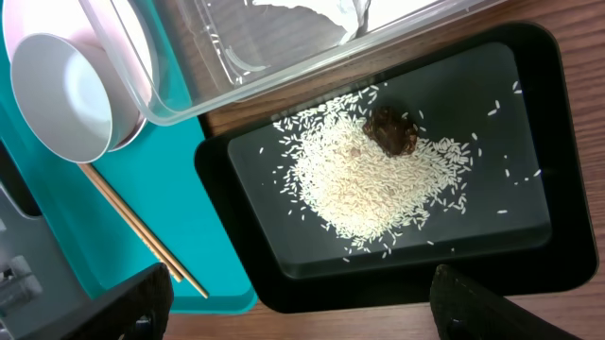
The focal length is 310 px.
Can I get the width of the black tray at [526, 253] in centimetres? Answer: 19.1
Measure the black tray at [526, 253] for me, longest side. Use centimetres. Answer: 27.1
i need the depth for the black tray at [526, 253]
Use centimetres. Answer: 24.8
